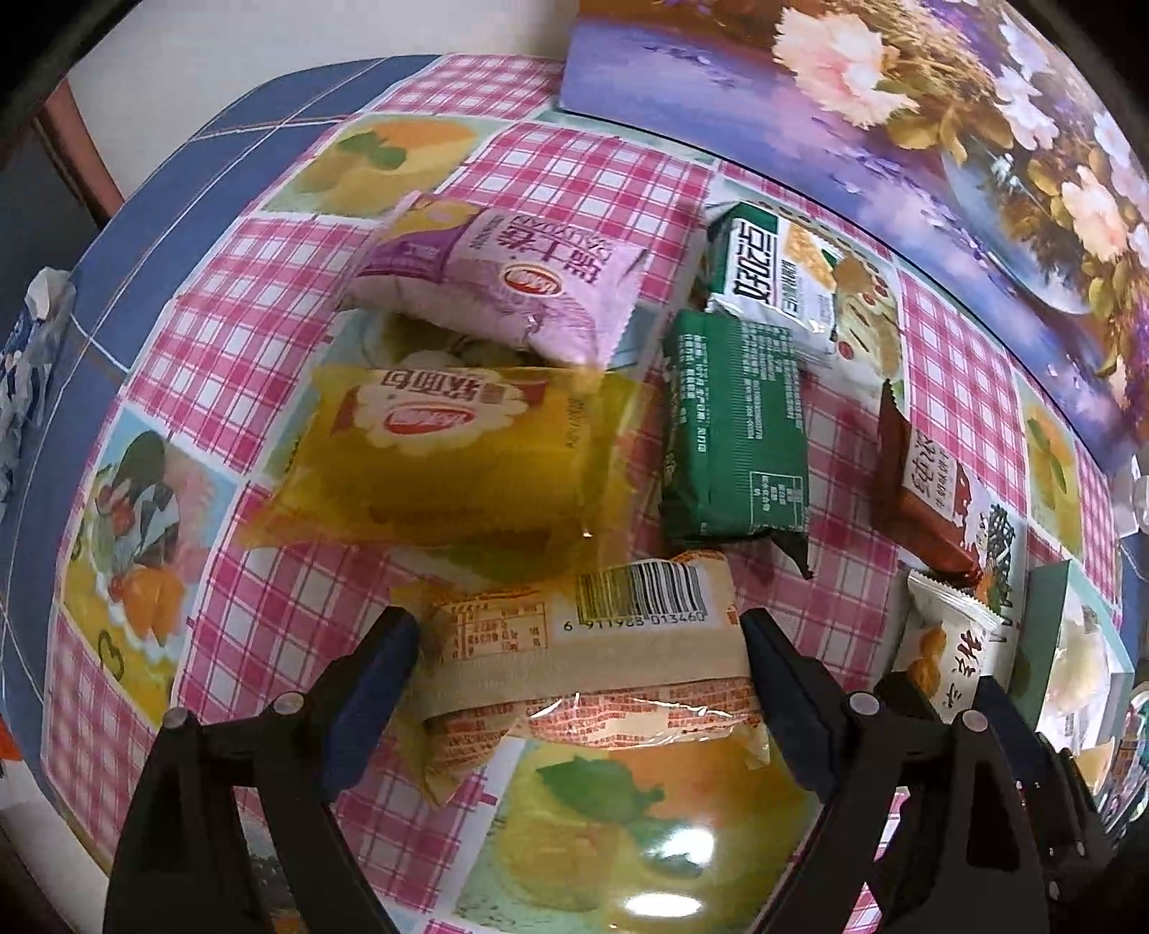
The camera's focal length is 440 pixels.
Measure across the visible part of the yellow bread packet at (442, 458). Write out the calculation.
Actual size ~ 4.5 cm
Edge pixels: (438, 545), (448, 369)
Size in pixels = sqrt((448 - 438)**2 + (545 - 369)**2) = 176 px
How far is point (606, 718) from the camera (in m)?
0.088
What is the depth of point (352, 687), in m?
0.073
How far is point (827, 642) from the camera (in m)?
0.135
